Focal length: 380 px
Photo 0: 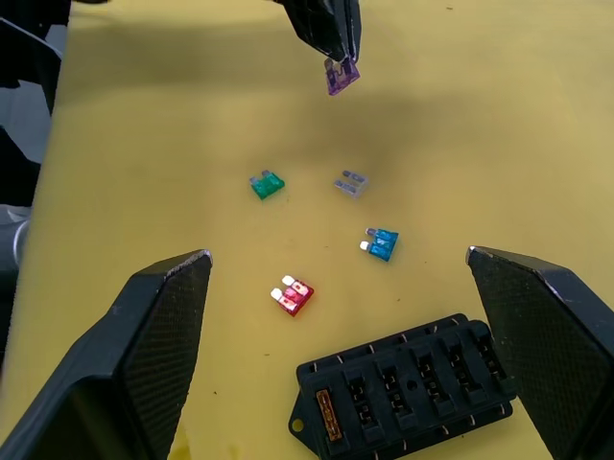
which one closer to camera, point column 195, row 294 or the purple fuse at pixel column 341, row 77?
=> Point column 195, row 294.
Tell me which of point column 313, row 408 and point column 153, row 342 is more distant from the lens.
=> Point column 313, row 408.
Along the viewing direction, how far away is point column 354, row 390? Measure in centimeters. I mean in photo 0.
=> 17 cm.
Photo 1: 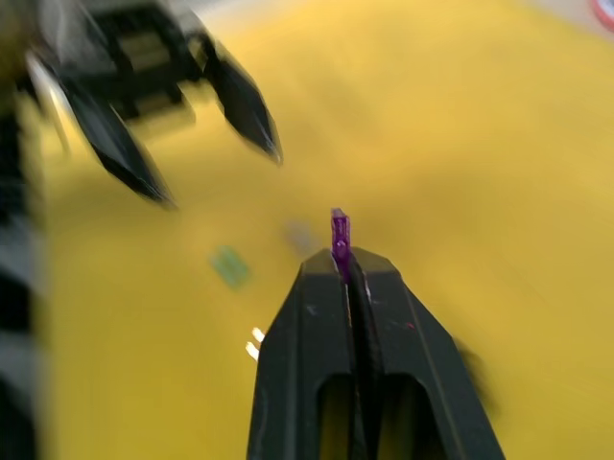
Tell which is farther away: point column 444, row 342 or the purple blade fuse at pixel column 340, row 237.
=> The purple blade fuse at pixel column 340, row 237.
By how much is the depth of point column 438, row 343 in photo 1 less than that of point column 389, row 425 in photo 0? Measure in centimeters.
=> 10 cm.
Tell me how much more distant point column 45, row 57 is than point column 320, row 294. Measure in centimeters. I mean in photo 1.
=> 10 cm.
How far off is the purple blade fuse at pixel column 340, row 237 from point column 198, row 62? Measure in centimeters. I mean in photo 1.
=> 14 cm.
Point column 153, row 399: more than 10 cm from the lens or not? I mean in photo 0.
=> No.
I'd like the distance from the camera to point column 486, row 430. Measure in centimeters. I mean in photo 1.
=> 5 cm.
